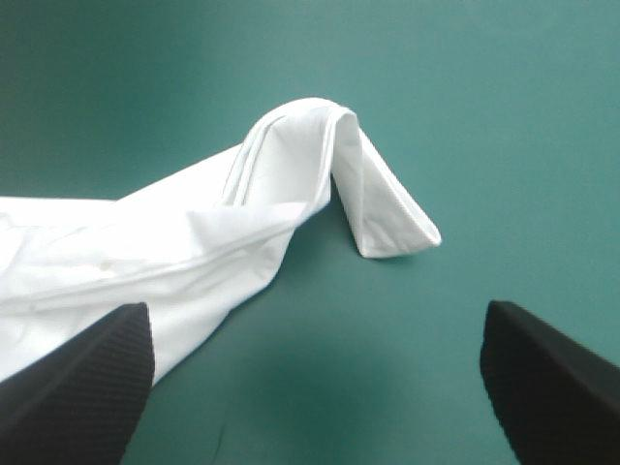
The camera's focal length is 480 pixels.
Question: Determine whether the point at x=610, y=236 or the point at x=60, y=253 is closer to the camera.
Answer: Going with the point at x=60, y=253.

Question: Tell me the distance from the viewpoint to the point at x=314, y=287. I need it in millimetres.
Answer: It's roughly 265 millimeters from the lens.

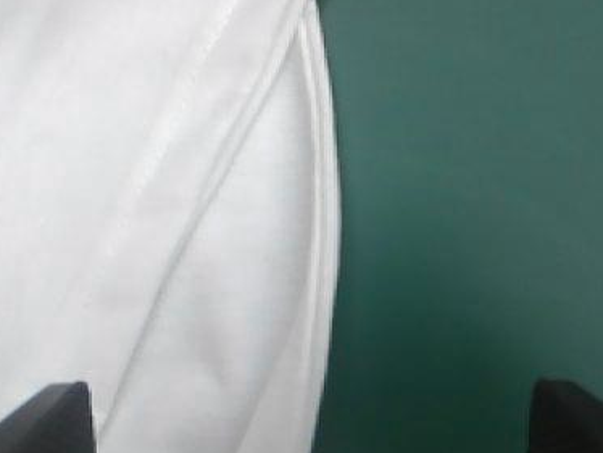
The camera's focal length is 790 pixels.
Question: Tell me the distance from the viewpoint to the point at x=386, y=29. I need it in millimetres.
Answer: It's roughly 191 millimeters from the lens.

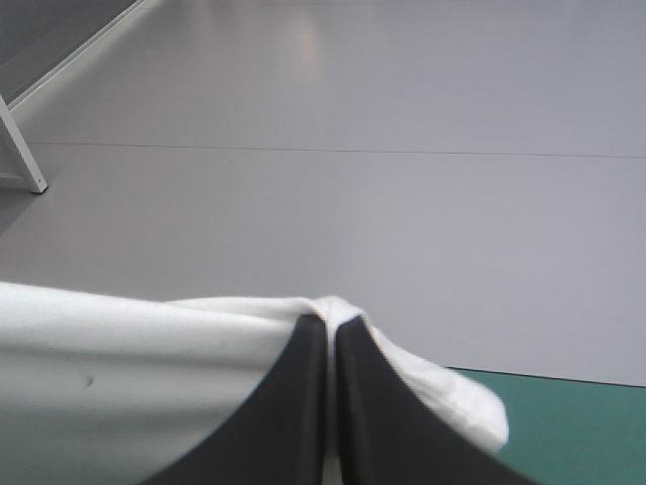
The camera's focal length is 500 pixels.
Question: Tell me the distance from the viewpoint to the point at x=380, y=367. I need it in millimetres.
Answer: It's roughly 92 millimeters from the lens.

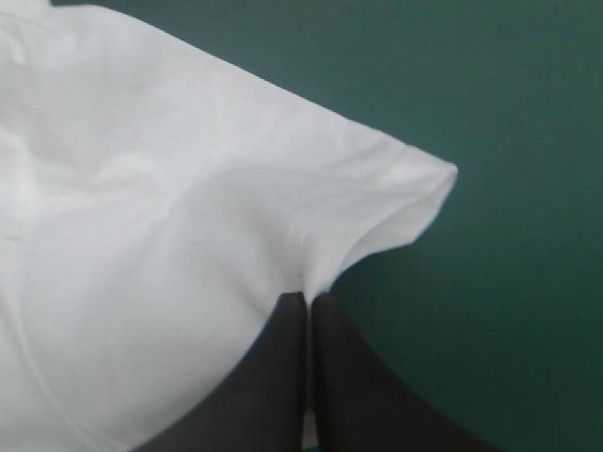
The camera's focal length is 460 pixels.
Question: Tell me the distance from the viewpoint to the point at x=503, y=188. I need it in millimetres.
Answer: It's roughly 211 millimeters from the lens.

